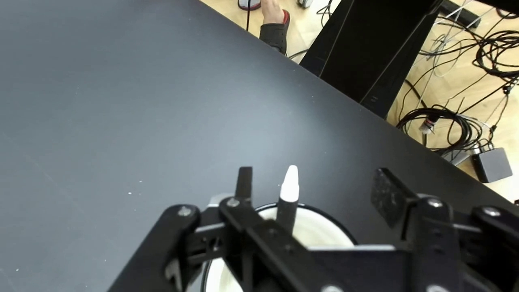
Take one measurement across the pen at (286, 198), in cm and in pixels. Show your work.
Real size: about 1.1 cm
Edges: (279, 197), (298, 200)
Size in pixels = sqrt((298 - 279)^2 + (200 - 197)^2) = 19 px
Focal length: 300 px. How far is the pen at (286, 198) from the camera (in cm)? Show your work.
Distance = focal length * real size / size in pixels = 300 * 1.1 / 19 = 17.4 cm
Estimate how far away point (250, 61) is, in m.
0.33
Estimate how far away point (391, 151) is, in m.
0.30
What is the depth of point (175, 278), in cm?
8.9
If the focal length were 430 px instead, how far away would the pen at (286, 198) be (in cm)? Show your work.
Distance = focal length * real size / size in pixels = 430 * 1.1 / 19 = 24.9 cm
